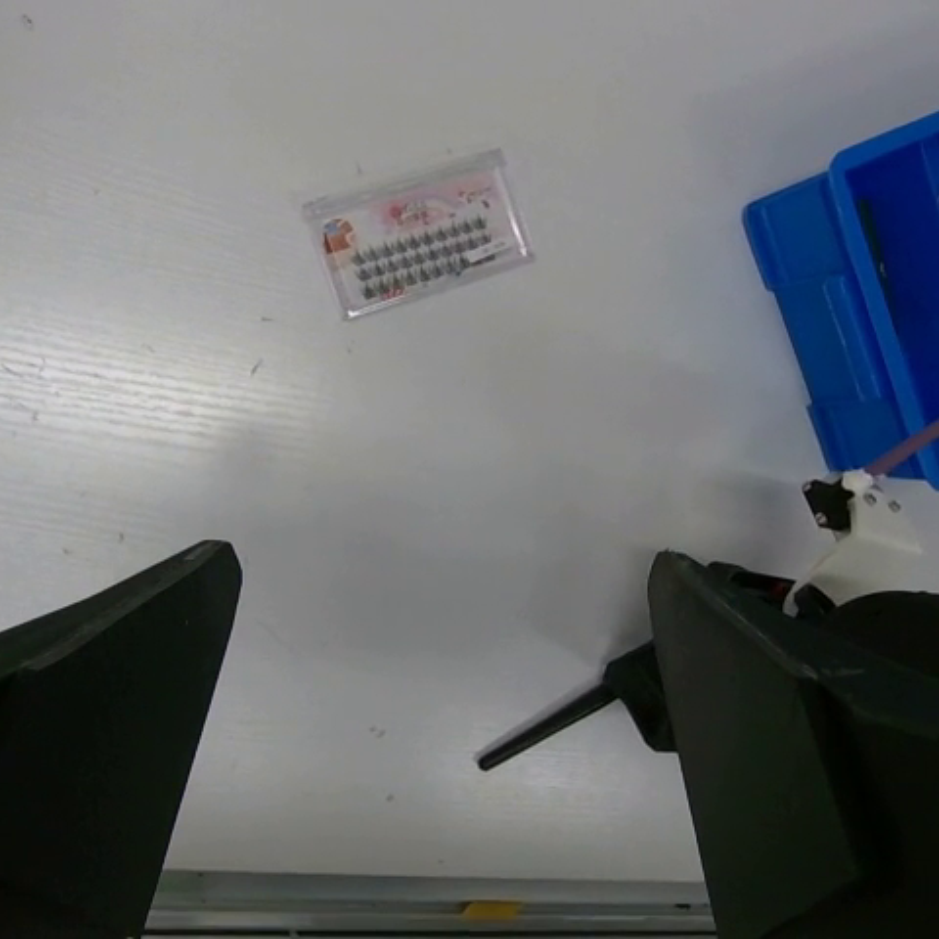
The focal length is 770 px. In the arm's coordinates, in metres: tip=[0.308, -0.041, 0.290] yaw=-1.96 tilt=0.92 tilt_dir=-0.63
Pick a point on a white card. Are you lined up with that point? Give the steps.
White card: at (421, 235)
Spot straight below the gripper: (307, 506)
Error right in the image ≈ 0.059 m
Error up in the image ≈ 0.151 m
Image right, in the arm's axes = (cos(yaw), sin(yaw)) = (cos(-1.96), sin(-1.96)) = (-0.379, -0.925)
Image up, in the arm's axes = (-sin(yaw), cos(yaw)) = (0.925, -0.379)
Move = error right * image right + error up * image up = 0.059 * (-0.379, -0.925) + 0.151 * (0.925, -0.379) = (0.117, -0.112) m
Goal = tip + move = (0.308, -0.041) + (0.117, -0.112) = (0.425, -0.153) m
Length of the move = sqrt(0.117^2 + (-0.112)^2) = 0.162 m
Lined up (within 0.02 m)? 0.162 >= 0.02, so no
